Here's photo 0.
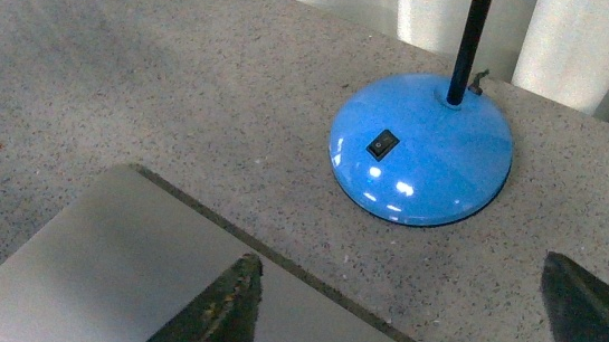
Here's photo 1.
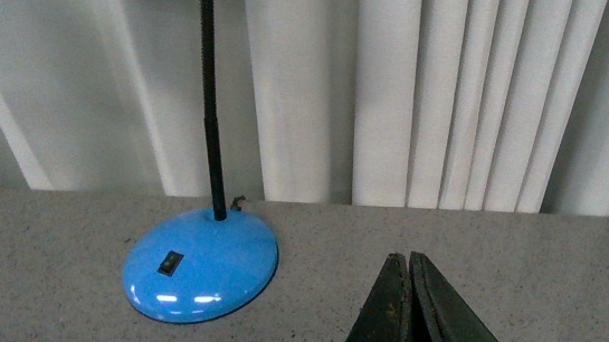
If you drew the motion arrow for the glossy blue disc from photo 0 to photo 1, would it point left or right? left
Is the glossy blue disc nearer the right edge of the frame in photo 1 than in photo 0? no
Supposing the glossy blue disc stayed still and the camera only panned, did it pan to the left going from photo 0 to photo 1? no
